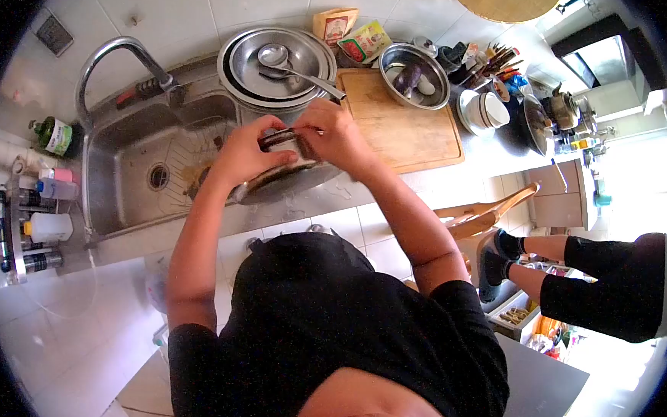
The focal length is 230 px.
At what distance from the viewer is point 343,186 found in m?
0.622

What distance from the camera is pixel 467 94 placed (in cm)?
68.8

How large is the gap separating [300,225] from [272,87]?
945 mm

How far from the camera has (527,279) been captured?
626 mm

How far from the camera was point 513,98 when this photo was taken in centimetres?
81.9

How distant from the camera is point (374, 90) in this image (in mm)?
603

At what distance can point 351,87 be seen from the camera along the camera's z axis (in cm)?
58.6

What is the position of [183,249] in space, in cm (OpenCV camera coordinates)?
(-20.8, 5.4, 27.1)

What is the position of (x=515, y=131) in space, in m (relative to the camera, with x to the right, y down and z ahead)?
(0.950, -0.415, 0.896)

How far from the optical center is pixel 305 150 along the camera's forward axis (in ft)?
1.192

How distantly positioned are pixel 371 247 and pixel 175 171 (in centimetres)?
120.6

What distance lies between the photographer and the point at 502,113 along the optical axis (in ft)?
2.109

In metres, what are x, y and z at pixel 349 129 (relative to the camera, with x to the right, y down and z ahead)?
(0.021, -0.100, 0.282)

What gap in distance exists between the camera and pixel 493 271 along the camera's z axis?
2.761 feet

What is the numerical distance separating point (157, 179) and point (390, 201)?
0.794 meters

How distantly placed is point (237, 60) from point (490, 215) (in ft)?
2.919

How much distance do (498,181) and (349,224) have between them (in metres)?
1.523

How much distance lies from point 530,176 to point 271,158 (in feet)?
8.911
